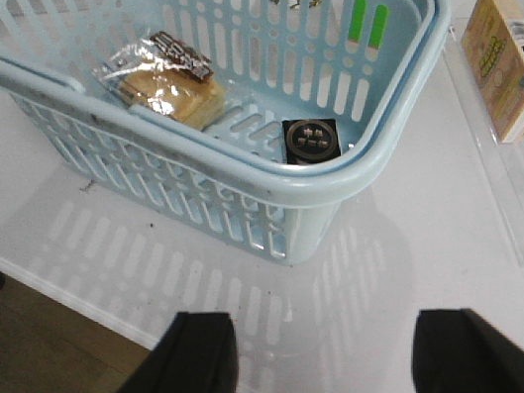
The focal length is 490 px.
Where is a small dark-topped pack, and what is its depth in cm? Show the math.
Pixel: (312, 141)
Edge pixels: (285, 143), (337, 138)
Span in pixels = √((337 - 285)² + (143 - 138)²) = 52 px
Actual span ≈ 5.1 cm
Depth = focal length · actual span / span in pixels = 490 · 5.1 / 52 = 48.1 cm
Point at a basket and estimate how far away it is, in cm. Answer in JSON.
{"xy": [387, 153], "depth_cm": 28.4}
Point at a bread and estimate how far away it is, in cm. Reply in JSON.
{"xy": [162, 83], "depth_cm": 45.6}
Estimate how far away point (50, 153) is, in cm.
47.7
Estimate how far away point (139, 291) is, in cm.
41.6
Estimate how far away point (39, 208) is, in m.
0.447
